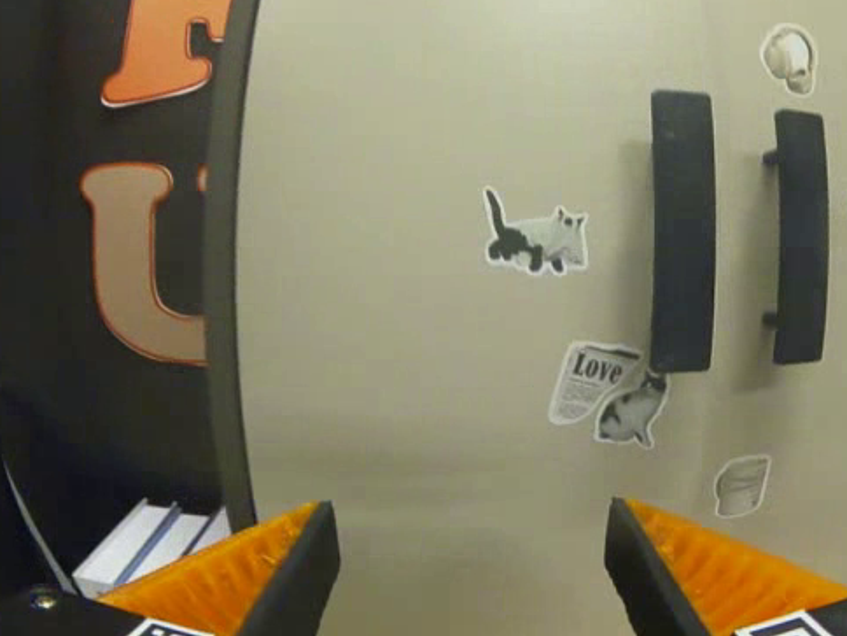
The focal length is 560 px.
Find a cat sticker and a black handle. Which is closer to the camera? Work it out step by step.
Cat sticker: pixel (536, 244), depth ≈ 24.7 cm
Black handle: pixel (676, 107), depth ≈ 21.8 cm
Comparison: 21.8 < 24.7
Closer to the camera: black handle
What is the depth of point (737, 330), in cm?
25.9
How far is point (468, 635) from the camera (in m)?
0.238
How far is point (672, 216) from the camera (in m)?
0.218
